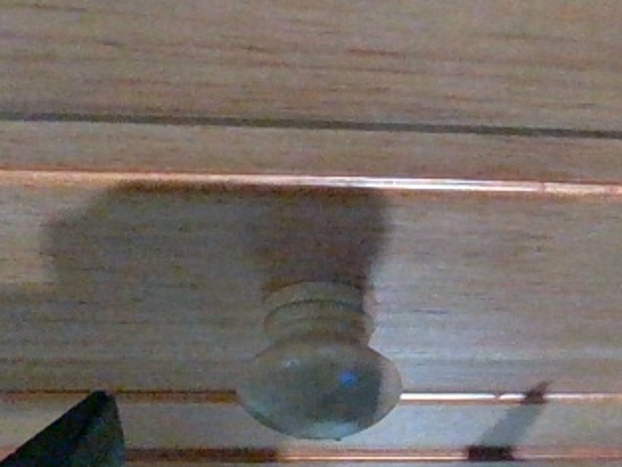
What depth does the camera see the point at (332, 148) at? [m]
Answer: 0.088 m
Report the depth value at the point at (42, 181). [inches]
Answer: 3.6 in
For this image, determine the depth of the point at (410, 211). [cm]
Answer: 9.8 cm
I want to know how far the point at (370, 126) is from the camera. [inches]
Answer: 3.3 in
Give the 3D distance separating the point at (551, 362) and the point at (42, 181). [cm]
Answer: 8.7 cm
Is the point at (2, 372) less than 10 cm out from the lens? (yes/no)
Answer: no
